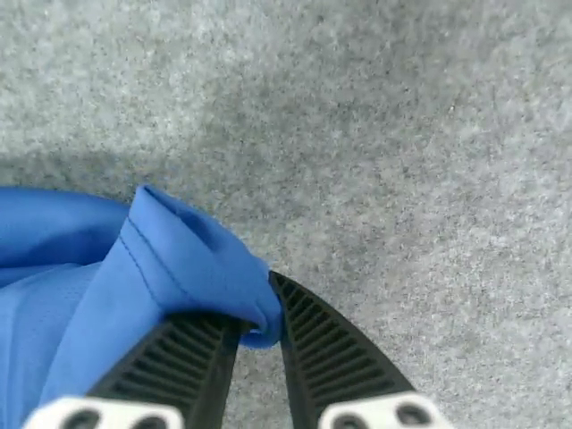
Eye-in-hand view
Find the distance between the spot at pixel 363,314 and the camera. 186 millimeters
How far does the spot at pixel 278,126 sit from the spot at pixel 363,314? 93 millimeters
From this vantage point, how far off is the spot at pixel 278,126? 166 millimeters
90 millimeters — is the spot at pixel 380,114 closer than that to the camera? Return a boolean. false
